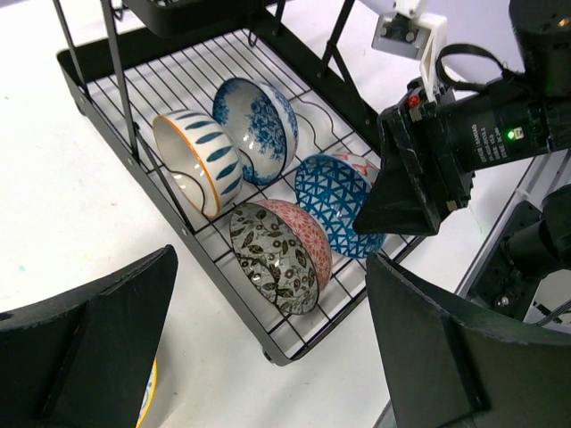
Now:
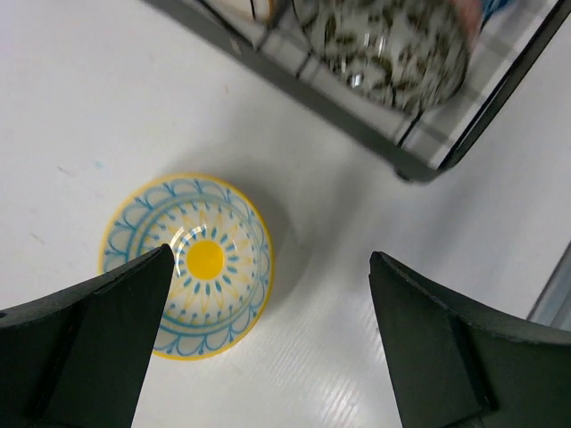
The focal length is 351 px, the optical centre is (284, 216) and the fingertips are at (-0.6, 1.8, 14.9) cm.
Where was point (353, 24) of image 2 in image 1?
[263, 243]
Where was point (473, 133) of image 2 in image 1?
[317, 339]
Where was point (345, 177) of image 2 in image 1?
[225, 344]
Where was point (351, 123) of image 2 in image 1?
[241, 306]
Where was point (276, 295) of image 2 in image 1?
out of view
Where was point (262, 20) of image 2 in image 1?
[208, 216]
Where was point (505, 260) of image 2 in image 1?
out of view
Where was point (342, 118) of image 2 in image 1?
[236, 300]
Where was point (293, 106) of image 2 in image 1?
[203, 279]
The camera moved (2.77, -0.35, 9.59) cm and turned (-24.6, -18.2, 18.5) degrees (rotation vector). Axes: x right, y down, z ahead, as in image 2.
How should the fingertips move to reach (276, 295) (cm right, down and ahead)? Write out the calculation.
Same point in image 1: out of view, so can't triangulate
Estimated depth ≈ 27.3 cm
Right of the camera = (x - centre x) · depth / focal length = (276 - 284) · 27.3 / 351 = -0.6 cm
Down from the camera = (y - centre y) · depth / focal length = (295 - 216) · 27.3 / 351 = 6.1 cm
From the fingertips = (right, down, depth) - fingertips = (-0.6, 6.1, 27.3) - (-0.6, 1.8, 14.9) = (0.0, 4.3, 12.4) cm
Between the fingers? no
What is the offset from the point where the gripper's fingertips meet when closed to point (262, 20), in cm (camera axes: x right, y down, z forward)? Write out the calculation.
Same point in image 1: (208, 216)
Lens distortion: too large to triangulate
Estimated depth ≈ 26.3 cm
Right of the camera ≈ -1.6 cm
Down from the camera ≈ -14.9 cm
From the fingertips = (right, down, depth) - fingertips = (-1.6, -14.9, 26.3) - (-0.6, 1.8, 14.9) = (-1.0, -16.7, 11.4) cm
Between the fingers? no
